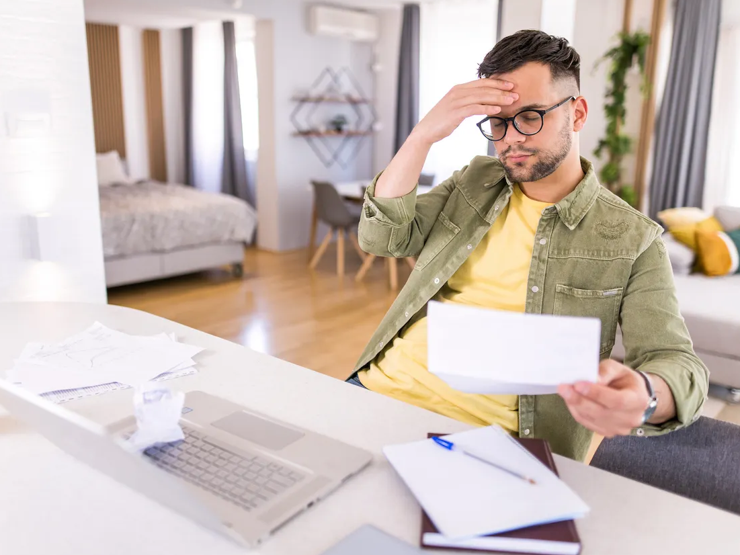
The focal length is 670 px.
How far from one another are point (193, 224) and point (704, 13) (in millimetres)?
4050

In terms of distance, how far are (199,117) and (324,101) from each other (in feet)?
5.05

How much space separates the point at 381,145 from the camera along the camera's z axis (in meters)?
6.97

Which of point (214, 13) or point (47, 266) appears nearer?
point (47, 266)

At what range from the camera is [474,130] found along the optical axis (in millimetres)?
6070

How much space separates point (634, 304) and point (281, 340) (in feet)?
9.16

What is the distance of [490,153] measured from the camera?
5470mm

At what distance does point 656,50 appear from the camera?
5135 millimetres

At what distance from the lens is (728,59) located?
4858 millimetres

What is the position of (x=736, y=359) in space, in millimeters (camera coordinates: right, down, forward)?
(1675, 376, 3041)

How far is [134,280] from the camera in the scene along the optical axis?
15.6 ft

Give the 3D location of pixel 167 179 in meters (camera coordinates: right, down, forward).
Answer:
(-2.29, -1.11, 7.51)

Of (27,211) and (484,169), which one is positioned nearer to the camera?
(484,169)

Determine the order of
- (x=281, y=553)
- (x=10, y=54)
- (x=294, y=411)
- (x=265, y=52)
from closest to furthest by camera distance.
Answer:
(x=281, y=553), (x=294, y=411), (x=10, y=54), (x=265, y=52)

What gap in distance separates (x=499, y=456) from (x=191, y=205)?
4453 millimetres

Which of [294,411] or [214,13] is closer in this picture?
[294,411]

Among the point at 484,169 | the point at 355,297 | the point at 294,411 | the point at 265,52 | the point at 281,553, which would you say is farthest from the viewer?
the point at 265,52

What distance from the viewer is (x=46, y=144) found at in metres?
2.67

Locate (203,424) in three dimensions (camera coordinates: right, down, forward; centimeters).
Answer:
(-28, 25, 112)

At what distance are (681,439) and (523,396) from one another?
300 millimetres

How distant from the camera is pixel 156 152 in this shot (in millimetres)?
7412

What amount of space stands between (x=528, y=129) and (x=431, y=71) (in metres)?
5.22

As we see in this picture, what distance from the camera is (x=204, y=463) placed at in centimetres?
99
